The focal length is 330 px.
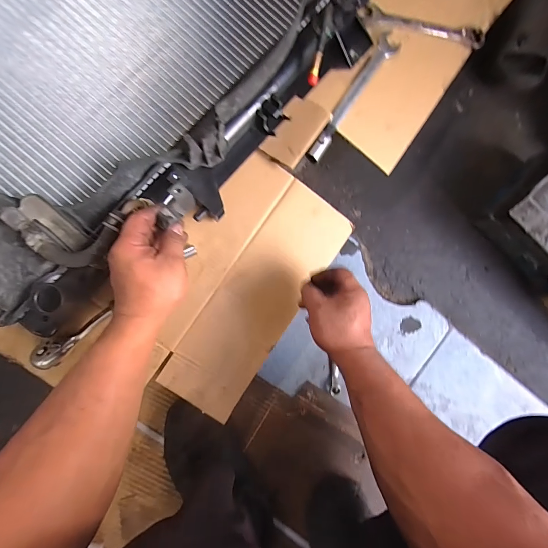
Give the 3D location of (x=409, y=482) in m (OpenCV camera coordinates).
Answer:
(0.119, 0.183, 0.292)

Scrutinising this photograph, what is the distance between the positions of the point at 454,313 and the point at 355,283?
0.325 meters

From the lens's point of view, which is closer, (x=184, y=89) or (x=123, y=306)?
(x=123, y=306)

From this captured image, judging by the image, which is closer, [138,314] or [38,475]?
[38,475]

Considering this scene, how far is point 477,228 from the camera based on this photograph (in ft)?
2.038

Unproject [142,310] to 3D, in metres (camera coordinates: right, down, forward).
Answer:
(-0.131, 0.037, 0.331)

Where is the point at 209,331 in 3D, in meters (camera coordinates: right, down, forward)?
(-0.092, 0.082, 0.475)

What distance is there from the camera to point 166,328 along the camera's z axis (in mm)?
459

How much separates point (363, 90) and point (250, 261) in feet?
1.035

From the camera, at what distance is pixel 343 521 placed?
453 mm

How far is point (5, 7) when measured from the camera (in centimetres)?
41.7

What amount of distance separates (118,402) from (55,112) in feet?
1.196

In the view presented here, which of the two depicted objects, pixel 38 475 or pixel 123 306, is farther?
pixel 123 306

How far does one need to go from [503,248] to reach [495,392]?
0.265 meters

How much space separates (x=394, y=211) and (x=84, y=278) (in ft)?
1.666

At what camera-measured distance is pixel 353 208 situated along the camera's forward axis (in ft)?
1.984

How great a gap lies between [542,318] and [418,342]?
0.245 metres

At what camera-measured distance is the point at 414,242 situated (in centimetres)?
61.3

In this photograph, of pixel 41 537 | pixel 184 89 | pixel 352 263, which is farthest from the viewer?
pixel 352 263

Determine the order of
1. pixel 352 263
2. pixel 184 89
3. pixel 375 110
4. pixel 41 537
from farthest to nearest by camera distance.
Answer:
pixel 352 263, pixel 375 110, pixel 184 89, pixel 41 537

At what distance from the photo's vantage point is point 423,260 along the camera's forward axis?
2.013 ft

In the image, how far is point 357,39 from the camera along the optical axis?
0.490m

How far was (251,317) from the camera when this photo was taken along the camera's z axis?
488mm
